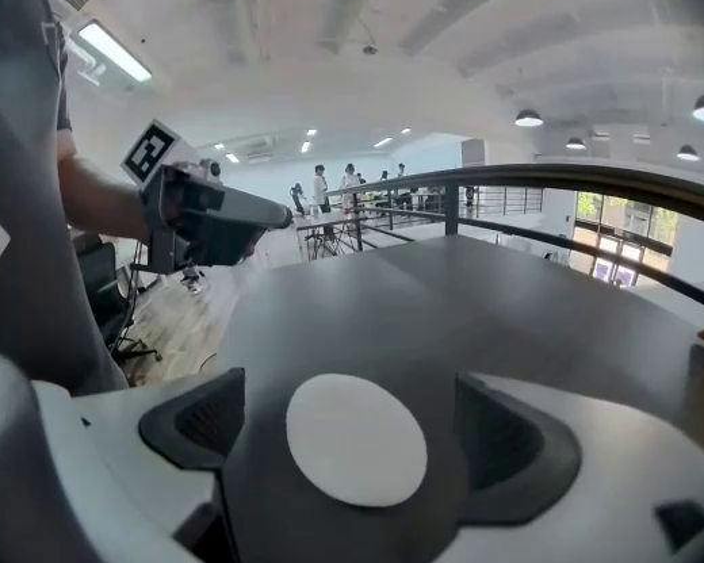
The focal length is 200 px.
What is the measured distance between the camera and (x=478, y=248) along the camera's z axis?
0.61 metres

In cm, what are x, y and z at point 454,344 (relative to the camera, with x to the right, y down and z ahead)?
(13.6, 8.4, 25.0)

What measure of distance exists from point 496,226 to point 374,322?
0.77m

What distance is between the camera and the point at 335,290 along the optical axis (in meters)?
0.44

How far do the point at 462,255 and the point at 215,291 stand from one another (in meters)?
2.87

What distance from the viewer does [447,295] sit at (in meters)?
0.37

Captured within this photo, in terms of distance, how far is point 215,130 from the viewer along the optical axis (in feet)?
7.85

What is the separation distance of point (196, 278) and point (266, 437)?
12.099 ft

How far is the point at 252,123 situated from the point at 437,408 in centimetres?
392.4

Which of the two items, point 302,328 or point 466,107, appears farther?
point 466,107

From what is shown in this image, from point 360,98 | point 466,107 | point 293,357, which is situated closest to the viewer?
point 293,357

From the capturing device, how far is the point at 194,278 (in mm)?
2864

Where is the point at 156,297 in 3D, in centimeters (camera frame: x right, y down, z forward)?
(-310.2, 26.8, 246.6)

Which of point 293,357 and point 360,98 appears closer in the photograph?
point 293,357

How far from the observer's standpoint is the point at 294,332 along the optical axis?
0.31 metres

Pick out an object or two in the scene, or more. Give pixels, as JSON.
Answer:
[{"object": "disc", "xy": [356, 439]}]

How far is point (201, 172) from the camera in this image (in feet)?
0.57

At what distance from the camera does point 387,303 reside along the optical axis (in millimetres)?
363
